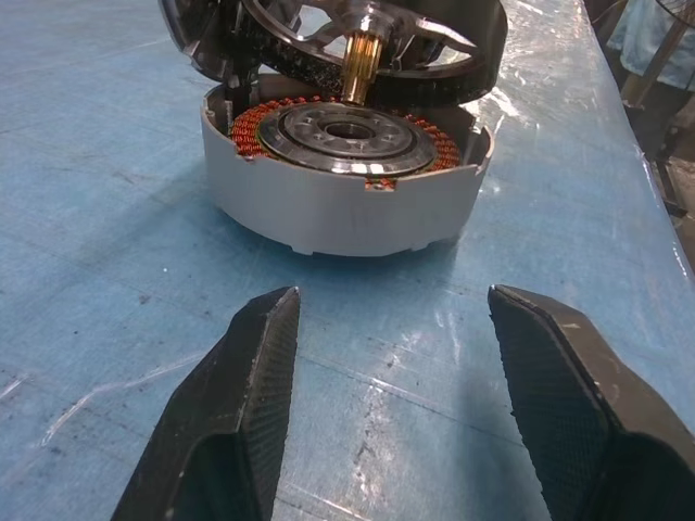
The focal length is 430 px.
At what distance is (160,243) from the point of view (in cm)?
13.2

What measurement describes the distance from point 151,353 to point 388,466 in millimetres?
62

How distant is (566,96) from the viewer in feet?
0.990

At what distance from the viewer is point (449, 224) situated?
13.0cm

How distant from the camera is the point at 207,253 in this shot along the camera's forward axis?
13.2 cm

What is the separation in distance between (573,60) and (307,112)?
0.351 m

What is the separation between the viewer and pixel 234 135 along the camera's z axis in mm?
134

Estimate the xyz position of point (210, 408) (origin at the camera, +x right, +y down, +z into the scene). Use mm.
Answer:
(-21, 22, 65)

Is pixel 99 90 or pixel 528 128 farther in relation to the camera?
pixel 528 128

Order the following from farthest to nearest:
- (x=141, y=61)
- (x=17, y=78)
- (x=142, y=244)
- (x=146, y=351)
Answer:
(x=141, y=61) > (x=17, y=78) > (x=142, y=244) > (x=146, y=351)

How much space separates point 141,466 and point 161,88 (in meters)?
0.213

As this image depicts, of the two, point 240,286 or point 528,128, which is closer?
point 240,286

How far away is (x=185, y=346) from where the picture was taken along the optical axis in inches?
4.20

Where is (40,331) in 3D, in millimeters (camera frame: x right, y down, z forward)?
(-76, 17, 104)

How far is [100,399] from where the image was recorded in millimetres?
94

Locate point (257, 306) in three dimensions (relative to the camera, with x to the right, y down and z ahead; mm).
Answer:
(-19, 9, 93)

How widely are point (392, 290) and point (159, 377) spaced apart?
0.068 m

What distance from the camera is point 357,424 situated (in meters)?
0.098

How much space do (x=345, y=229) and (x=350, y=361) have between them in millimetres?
34

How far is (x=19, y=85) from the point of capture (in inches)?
8.04

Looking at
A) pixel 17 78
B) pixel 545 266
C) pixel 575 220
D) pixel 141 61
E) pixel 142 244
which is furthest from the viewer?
pixel 141 61

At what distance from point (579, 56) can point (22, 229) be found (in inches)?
18.06
